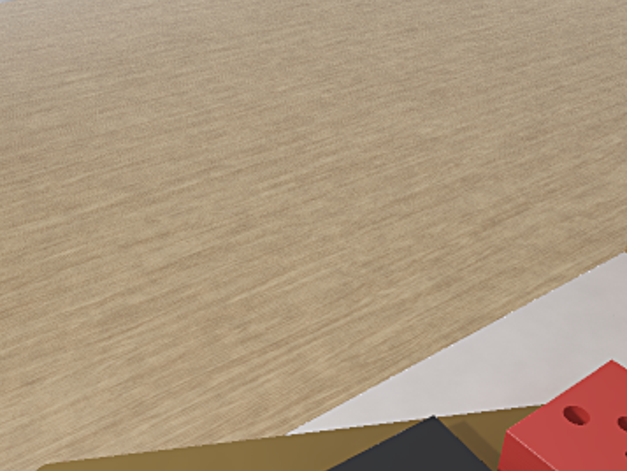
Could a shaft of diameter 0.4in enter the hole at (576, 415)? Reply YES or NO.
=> YES.
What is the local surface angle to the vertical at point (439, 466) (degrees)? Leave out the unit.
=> 90
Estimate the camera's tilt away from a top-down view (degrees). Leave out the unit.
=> 56
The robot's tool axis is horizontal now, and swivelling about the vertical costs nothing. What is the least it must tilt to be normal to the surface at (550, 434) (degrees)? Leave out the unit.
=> 90
